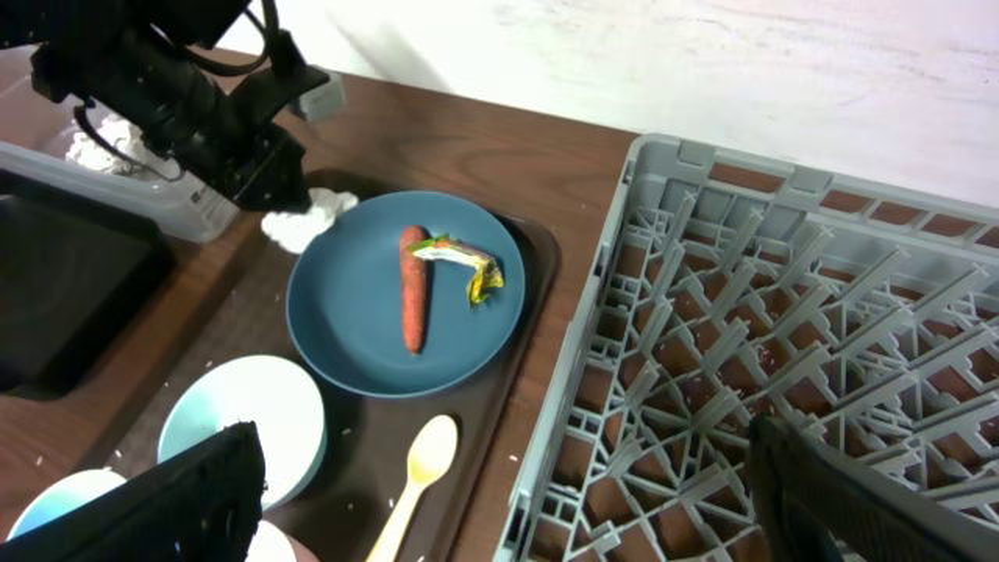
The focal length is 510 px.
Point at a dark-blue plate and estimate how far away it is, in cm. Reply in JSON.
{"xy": [345, 291], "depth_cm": 47.1}
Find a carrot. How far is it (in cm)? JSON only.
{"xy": [411, 264], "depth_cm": 46.0}
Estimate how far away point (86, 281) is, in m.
0.50
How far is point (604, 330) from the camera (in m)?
0.45
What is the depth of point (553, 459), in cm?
36.7
